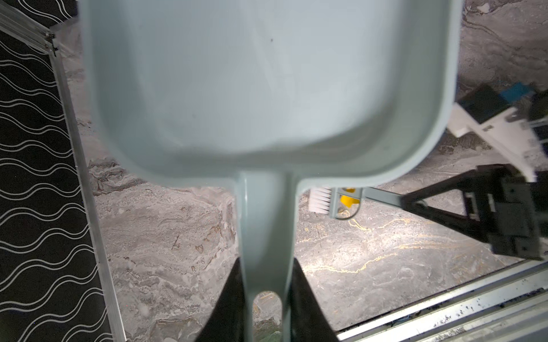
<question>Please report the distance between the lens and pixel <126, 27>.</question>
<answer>6.9 cm.</answer>
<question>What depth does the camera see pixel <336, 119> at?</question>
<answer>7.3 cm.</answer>
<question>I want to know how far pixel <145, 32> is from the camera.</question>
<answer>7.2 cm.</answer>
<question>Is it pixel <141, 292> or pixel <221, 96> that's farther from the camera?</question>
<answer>Pixel <141, 292>.</answer>
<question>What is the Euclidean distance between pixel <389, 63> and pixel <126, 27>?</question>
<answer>9.4 cm.</answer>
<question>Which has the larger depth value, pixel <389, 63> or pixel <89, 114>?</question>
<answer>Pixel <89, 114>.</answer>
